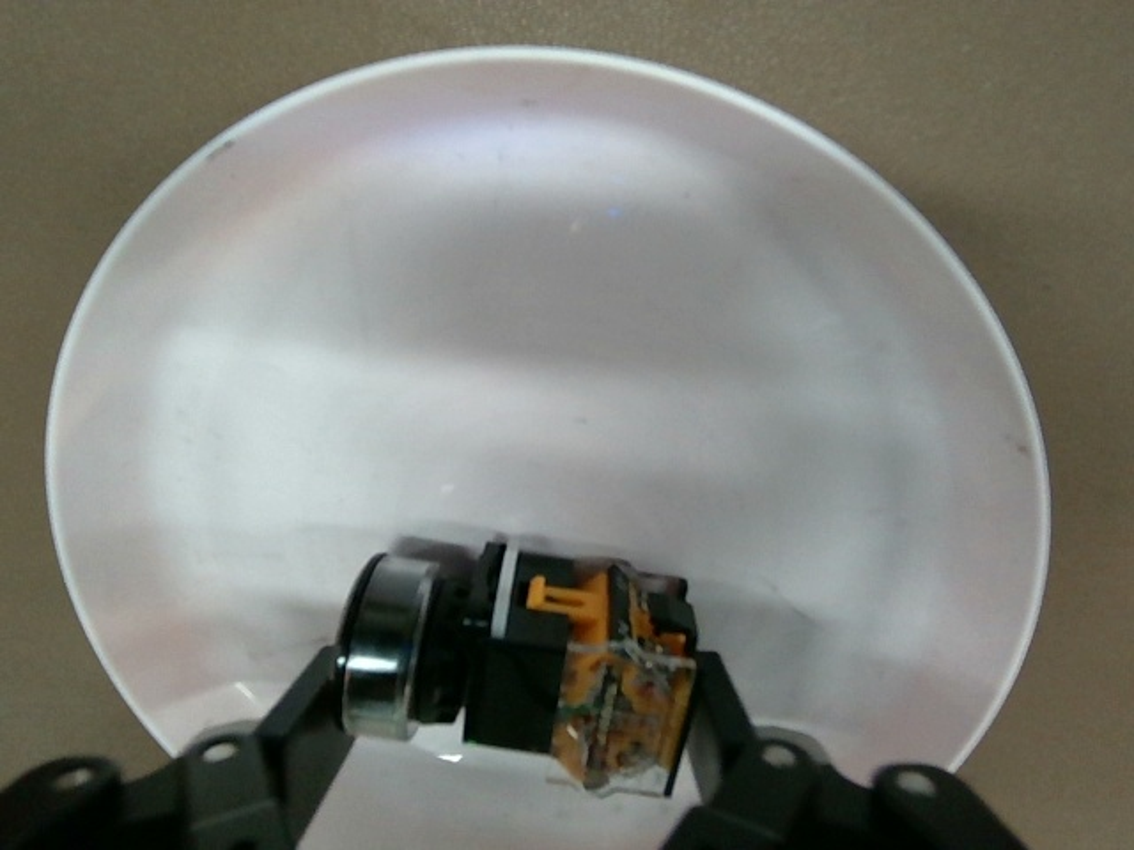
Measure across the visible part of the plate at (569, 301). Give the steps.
Actual span: about 16.6 cm
Edge pixels: (53, 388), (1038, 426)
Apparent span = sqrt((1038 - 53)^2 + (426 - 388)^2) = 986 px
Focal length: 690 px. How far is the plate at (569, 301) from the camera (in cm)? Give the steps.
Depth = focal length * actual span / apparent span = 690 * 16.6 / 986 = 11.6 cm
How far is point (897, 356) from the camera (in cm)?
12.1
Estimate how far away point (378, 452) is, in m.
0.141
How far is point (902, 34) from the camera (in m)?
0.109
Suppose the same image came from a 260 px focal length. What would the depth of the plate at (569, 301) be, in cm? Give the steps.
Depth = focal length * actual span / apparent span = 260 * 16.6 / 986 = 4.4 cm
